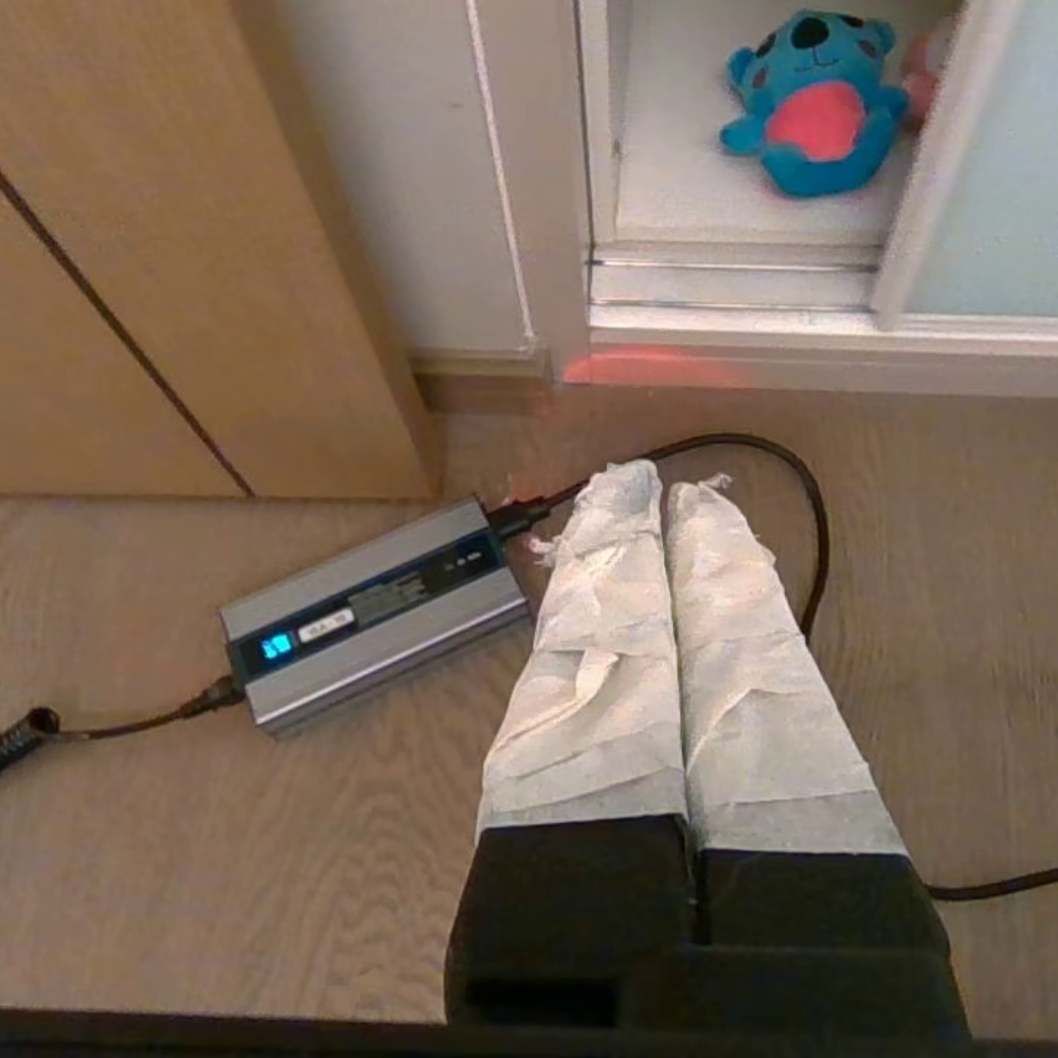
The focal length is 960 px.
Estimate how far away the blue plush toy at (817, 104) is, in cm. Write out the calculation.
True span ≈ 14.5 cm
Edge pixels: (739, 96), (904, 113)
Apparent span = sqrt((904 - 739)^2 + (113 - 96)^2) = 166 px
Distance = focal length * true span / apparent span = 960 * 14.5 / 166 = 83.9 cm
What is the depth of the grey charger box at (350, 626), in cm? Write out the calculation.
True span ≈ 22.6 cm
Edge pixels: (237, 678), (504, 556)
Apparent span = sqrt((504 - 237)^2 + (678 - 556)^2) = 294 px
Distance = focal length * true span / apparent span = 960 * 22.6 / 294 = 73.8 cm
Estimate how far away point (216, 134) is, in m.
0.458
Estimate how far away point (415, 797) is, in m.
0.742
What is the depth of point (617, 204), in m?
0.865
